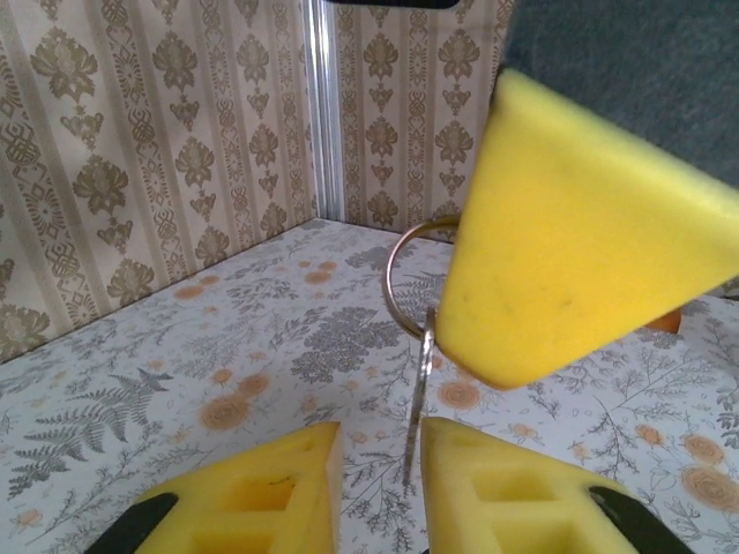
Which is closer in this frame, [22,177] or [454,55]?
[22,177]

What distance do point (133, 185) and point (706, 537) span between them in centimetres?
68.0

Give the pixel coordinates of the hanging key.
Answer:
(416,421)

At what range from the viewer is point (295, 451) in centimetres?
7.8

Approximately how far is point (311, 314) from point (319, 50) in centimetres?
50.7

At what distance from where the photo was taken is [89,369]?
0.48 m

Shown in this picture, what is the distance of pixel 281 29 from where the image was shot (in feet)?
2.44

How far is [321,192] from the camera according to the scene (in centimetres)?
91.3

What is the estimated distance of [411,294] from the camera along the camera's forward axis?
0.61 metres

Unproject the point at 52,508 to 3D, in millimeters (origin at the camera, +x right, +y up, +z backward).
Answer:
(-237, -171, -329)

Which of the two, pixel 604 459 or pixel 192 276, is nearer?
pixel 604 459

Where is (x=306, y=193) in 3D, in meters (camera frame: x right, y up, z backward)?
(-0.132, 0.167, -0.890)

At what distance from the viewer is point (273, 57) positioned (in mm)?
742

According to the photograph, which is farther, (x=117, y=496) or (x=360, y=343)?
(x=360, y=343)

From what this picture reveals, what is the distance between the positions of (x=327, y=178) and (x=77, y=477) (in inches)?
26.32

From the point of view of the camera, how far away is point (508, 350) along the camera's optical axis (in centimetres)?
6.2

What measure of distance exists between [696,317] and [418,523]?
443 mm

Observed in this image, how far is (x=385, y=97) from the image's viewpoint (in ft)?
2.60
